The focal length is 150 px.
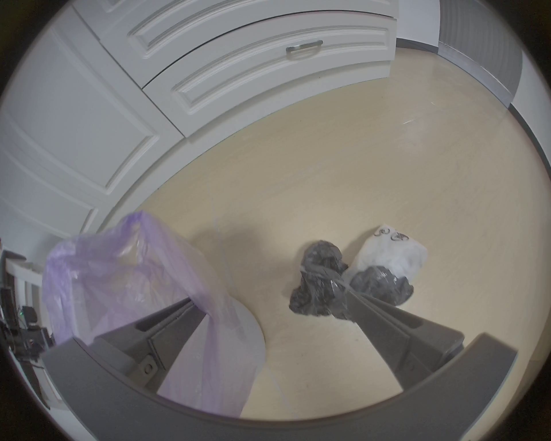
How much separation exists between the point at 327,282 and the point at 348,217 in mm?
125

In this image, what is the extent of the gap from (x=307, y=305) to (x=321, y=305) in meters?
0.017

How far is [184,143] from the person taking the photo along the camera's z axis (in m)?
0.371

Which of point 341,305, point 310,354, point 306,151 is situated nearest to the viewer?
point 341,305

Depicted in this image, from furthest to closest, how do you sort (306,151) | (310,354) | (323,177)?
(306,151), (323,177), (310,354)

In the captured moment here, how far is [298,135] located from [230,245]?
304mm

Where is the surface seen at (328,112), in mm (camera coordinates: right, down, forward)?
(147, -303, 348)

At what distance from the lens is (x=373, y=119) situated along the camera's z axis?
30.1cm

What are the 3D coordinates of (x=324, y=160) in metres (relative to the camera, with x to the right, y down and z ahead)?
(0.104, -0.128, 0.295)

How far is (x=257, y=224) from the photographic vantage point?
0.286 m

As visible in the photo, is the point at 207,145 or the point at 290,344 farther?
the point at 207,145

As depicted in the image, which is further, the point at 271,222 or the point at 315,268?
the point at 271,222

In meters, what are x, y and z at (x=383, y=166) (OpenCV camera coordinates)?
(0.220, -0.110, 0.252)

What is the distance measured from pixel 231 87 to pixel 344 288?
0.476 m

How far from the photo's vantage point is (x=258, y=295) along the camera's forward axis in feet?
0.787

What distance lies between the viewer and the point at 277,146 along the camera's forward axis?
0.346 metres

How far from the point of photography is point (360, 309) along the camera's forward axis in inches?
2.85

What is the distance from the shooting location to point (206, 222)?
326 millimetres

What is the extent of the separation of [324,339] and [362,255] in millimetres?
143

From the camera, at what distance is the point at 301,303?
0.176 m

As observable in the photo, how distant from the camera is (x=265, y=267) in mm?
254

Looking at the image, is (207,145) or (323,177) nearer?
(323,177)

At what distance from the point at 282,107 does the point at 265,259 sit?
44.7 centimetres
